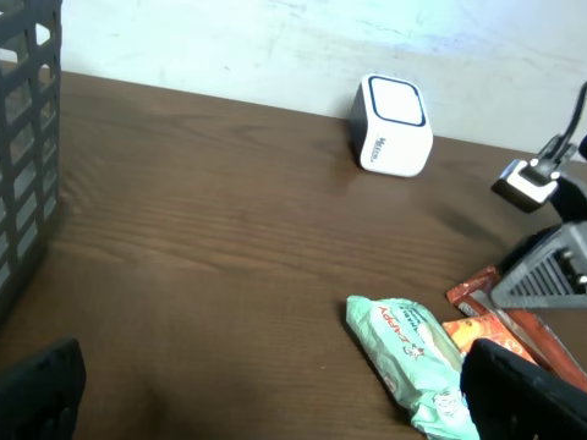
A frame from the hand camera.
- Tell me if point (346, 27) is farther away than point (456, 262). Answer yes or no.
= Yes
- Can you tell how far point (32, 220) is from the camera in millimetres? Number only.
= 235
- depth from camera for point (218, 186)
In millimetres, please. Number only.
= 402
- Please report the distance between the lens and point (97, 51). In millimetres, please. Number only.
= 511
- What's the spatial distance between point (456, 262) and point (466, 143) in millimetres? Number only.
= 334
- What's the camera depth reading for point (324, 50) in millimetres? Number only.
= 552
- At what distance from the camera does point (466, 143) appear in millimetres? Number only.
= 672
